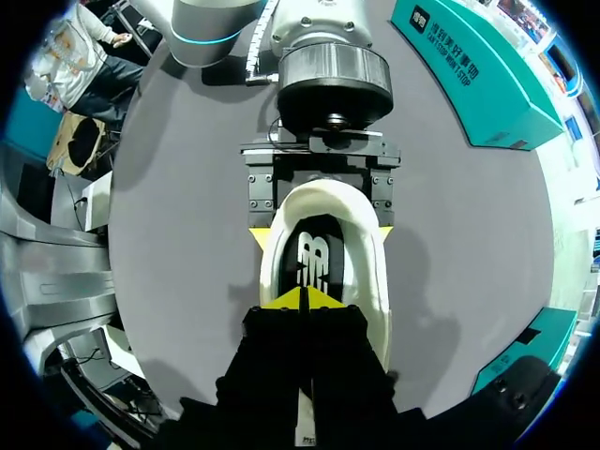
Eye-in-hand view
Prompt: What's the z-distance of the black insole located at column 316, row 254 from the camera? Tell me briefly.
Response: 6.5 inches or so.

Prompt: Tell me the distance between the camera and the surface at column 384, row 270. Answer in a sentence.
Response: The depth is 4.6 inches.

Prompt: From the black insole located at column 316, row 254, how far is the surface at column 415, row 134? Answer in a sentence.
Response: My estimate is 8.1 inches.

Prompt: What is the Euclidean distance between the surface at column 246, row 303 and the surface at column 384, row 270? Tell me briefly.
Response: About 6.1 inches, straight-line.

Prompt: When you look at this picture and think about how far things are from the camera, which would you say is nearer, the surface at column 194, row 101 or the surface at column 246, row 303? Tell me briefly.
Response: Going with the surface at column 246, row 303.

Prompt: What's the range from the camera to the surface at column 208, row 85? Tell me briefly.
Response: About 9.7 inches from the camera.

